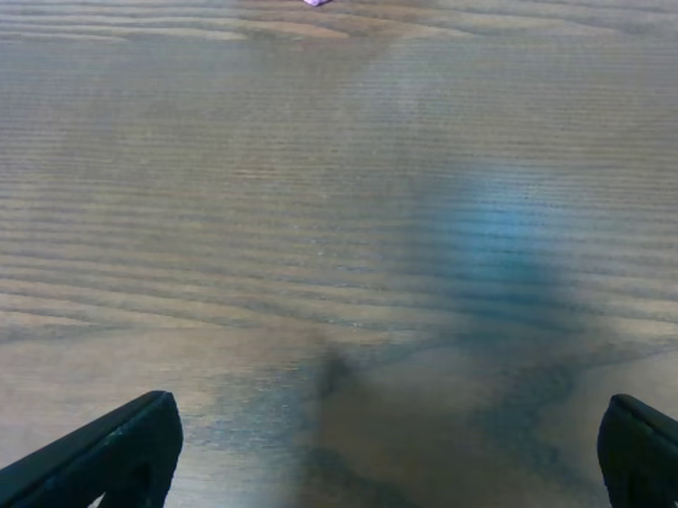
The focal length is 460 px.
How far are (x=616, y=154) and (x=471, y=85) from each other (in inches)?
3.27

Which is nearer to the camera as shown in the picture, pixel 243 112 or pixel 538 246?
pixel 538 246

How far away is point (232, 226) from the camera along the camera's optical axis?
8.63 inches

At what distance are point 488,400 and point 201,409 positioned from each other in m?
0.110

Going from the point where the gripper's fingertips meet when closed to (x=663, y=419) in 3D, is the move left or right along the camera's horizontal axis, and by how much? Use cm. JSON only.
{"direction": "right", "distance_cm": 4.8}

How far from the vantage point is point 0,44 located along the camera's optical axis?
0.994 feet

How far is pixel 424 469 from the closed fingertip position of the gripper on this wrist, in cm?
8.2

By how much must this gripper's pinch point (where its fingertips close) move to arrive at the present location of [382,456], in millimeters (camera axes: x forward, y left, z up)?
(70, -7, -40)

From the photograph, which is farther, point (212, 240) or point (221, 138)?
point (221, 138)

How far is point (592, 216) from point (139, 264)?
20.6 cm

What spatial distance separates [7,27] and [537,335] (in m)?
0.363

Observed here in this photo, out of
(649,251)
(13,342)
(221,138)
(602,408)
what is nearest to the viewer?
(602,408)

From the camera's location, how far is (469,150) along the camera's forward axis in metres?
0.222

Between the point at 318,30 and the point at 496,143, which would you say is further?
the point at 318,30

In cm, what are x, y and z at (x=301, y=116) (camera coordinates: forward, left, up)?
(24.6, 1.9, 7.3)

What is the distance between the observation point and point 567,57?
243 millimetres

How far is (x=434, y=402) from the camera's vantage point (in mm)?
171

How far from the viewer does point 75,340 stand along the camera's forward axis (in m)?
0.203

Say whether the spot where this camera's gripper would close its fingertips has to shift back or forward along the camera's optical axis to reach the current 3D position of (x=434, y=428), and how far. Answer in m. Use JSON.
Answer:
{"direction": "forward", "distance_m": 0.072}

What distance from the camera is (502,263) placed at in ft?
0.631

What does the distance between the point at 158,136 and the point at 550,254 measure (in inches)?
8.07

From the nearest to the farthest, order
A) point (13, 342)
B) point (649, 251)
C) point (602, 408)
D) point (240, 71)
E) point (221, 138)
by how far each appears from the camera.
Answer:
point (602, 408) < point (649, 251) < point (13, 342) < point (221, 138) < point (240, 71)

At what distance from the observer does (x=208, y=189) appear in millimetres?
231

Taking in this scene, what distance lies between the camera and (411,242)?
203 mm

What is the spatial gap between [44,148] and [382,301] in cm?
19.9

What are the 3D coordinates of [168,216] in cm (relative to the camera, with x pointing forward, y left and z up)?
(22.6, 8.0, 1.8)

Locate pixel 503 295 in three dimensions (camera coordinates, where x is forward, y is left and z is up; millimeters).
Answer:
(186, -69, -17)
